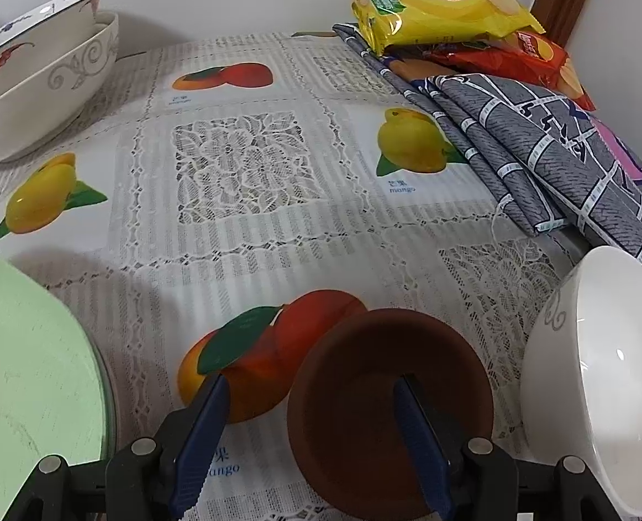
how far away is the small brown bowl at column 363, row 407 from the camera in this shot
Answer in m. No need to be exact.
It's roughly 0.11 m from the lens.
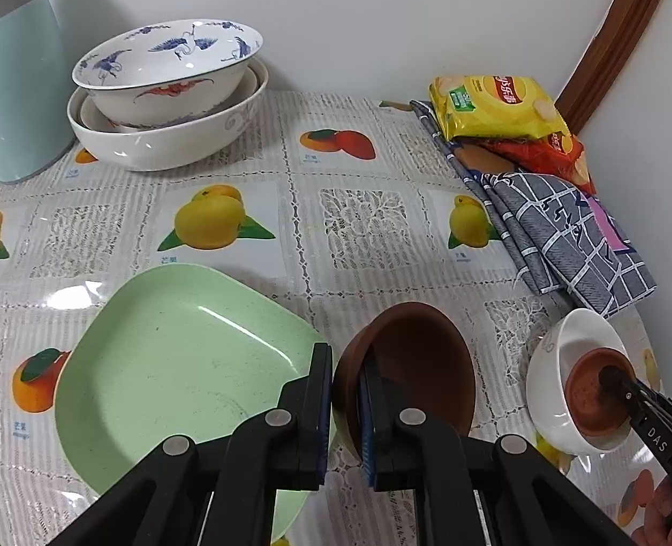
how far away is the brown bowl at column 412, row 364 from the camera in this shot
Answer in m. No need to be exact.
It's roughly 0.13 m from the lens.
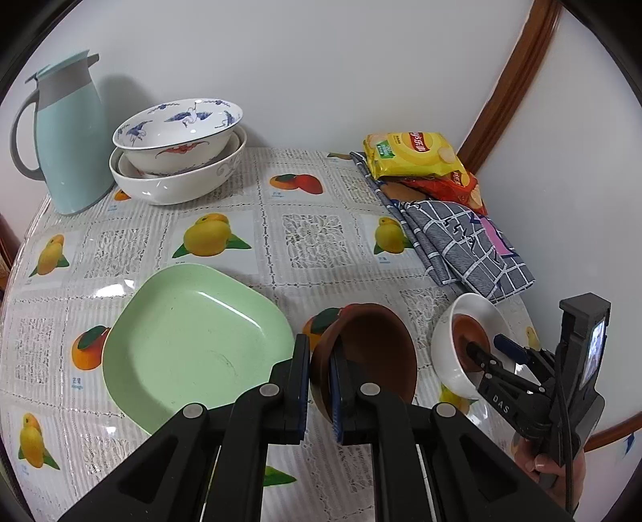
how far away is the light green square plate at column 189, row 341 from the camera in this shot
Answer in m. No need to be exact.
It's roughly 0.18 m from the lens.
